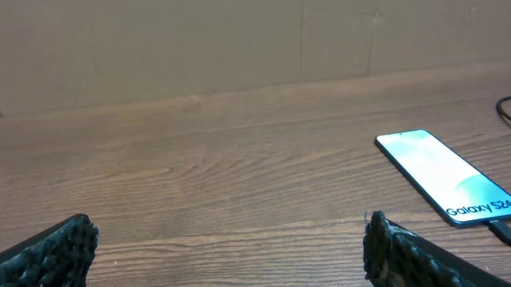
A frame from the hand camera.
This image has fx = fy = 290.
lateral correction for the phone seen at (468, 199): Right.
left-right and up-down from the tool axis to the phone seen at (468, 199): Right: 24.1 cm / down: 12.0 cm.
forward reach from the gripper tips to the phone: 15.9 cm.
